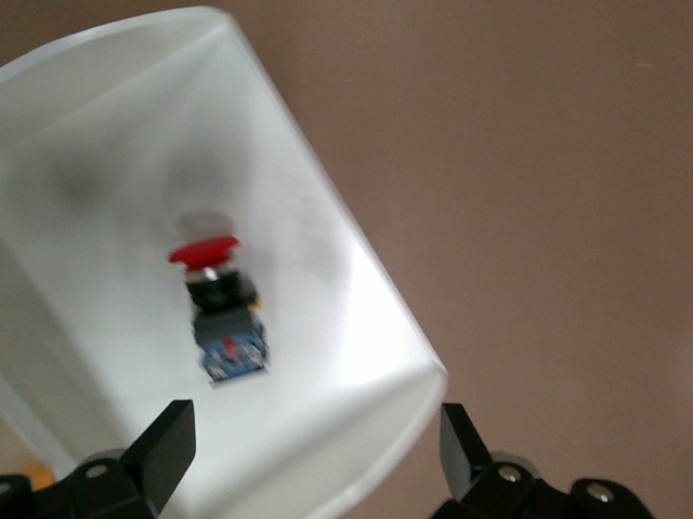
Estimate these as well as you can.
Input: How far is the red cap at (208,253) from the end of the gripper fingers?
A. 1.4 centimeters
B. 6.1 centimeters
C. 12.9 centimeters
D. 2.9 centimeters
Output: C.
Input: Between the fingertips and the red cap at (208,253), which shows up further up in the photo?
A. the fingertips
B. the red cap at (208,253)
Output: B.
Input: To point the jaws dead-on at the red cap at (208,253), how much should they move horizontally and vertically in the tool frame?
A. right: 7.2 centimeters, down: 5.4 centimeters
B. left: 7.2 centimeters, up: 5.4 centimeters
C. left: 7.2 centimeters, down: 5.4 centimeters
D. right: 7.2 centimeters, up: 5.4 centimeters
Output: B.
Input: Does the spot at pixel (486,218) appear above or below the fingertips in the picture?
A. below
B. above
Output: B.
